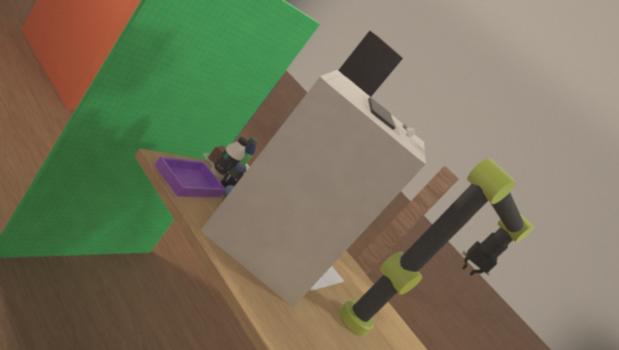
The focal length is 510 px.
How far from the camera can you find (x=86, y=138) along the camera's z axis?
1.63 meters

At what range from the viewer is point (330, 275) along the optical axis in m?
1.52

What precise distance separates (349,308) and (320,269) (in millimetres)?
210

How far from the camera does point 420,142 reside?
4.265ft

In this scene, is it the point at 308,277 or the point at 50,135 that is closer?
the point at 308,277

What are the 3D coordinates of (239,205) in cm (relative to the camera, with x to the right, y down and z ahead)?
(-16.7, 7.4, 122.0)

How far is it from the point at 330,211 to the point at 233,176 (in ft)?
1.34

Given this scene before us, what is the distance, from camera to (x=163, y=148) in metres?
1.87

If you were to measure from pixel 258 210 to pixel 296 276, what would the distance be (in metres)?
0.19

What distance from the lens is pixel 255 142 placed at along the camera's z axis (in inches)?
64.74

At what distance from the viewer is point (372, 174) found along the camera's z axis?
1.14 metres

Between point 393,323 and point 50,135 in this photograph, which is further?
point 50,135

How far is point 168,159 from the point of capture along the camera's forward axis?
4.498 ft

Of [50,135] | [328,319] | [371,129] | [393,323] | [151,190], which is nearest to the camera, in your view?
[371,129]

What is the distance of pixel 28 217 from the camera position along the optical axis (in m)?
1.72

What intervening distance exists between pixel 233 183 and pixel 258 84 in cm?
58.2

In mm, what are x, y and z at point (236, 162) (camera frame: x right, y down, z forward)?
(-218, -36, 1532)
